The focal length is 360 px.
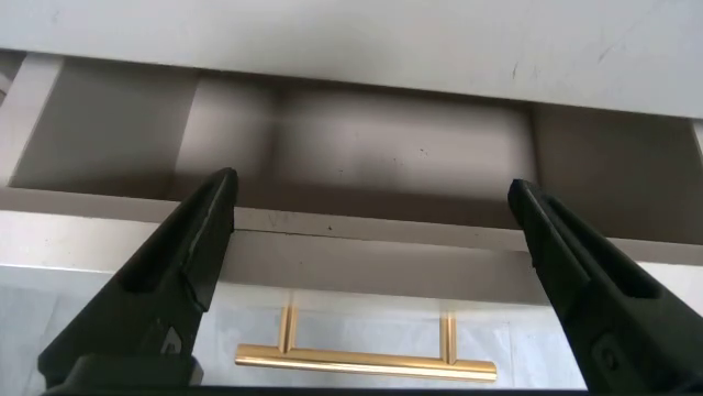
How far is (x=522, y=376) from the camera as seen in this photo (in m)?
0.585

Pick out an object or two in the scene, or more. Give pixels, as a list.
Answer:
- gold handle (366, 358)

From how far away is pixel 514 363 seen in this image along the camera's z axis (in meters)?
0.592

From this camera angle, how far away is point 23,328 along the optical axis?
0.574m
